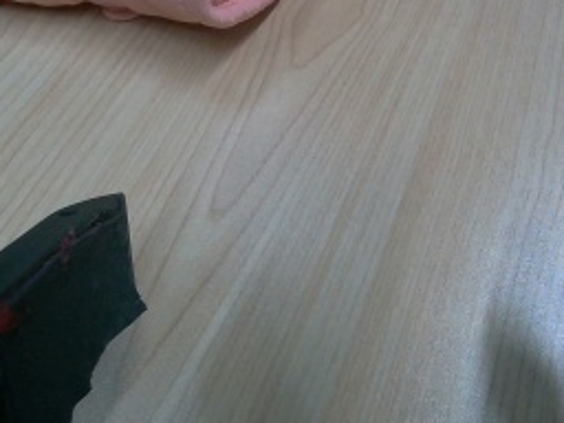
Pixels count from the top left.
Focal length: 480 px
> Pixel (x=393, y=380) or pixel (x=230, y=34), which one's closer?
pixel (x=393, y=380)
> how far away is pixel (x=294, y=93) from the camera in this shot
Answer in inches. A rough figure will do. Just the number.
6
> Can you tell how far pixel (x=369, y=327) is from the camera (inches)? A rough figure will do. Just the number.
4
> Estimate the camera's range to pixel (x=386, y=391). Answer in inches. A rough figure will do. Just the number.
4
